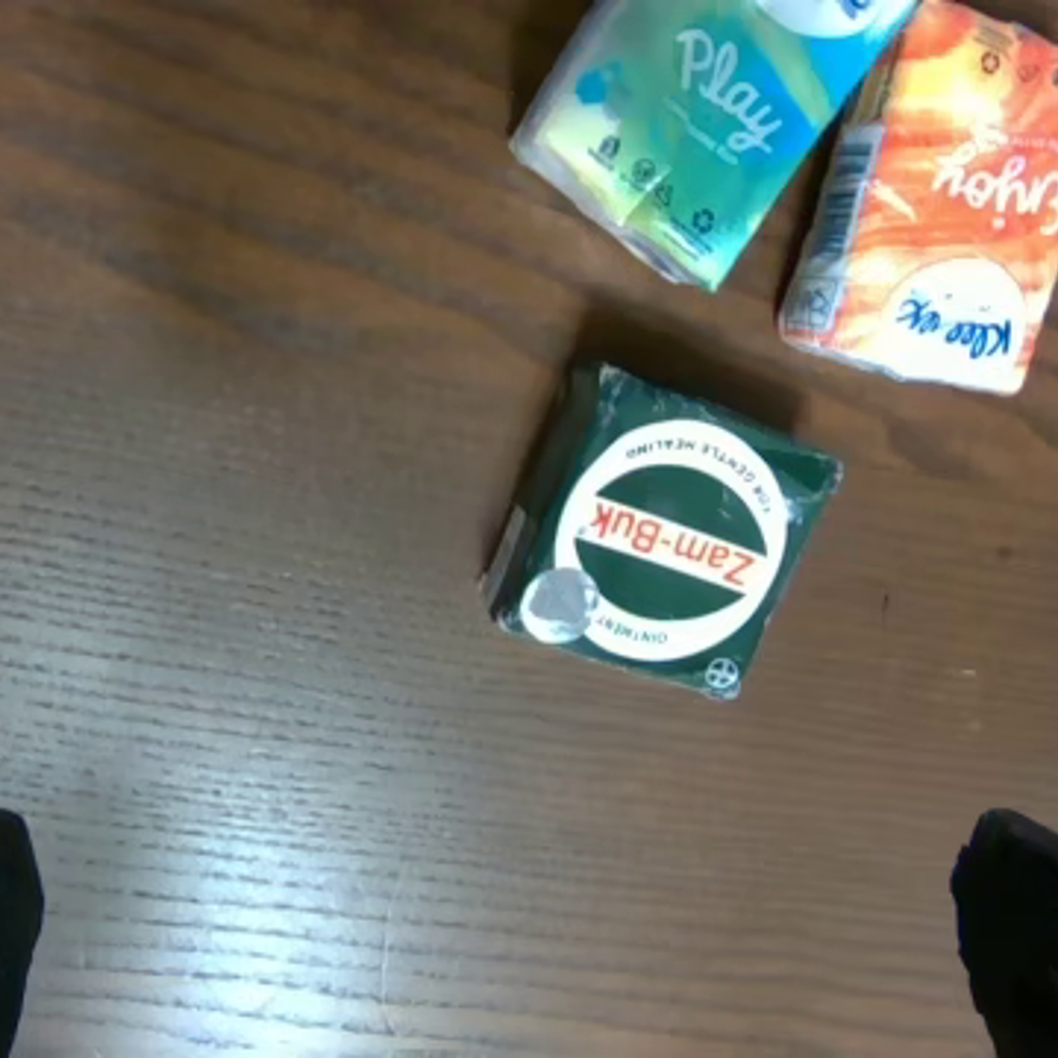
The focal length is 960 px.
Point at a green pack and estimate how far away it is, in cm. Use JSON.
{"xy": [674, 498], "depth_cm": 20.6}
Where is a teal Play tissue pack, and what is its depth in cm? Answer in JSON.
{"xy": [700, 86], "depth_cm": 18.1}
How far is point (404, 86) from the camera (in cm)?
20.0
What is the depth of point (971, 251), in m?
0.20
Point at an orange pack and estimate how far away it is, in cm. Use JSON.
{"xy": [983, 119], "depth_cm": 20.0}
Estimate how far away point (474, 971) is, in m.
0.26
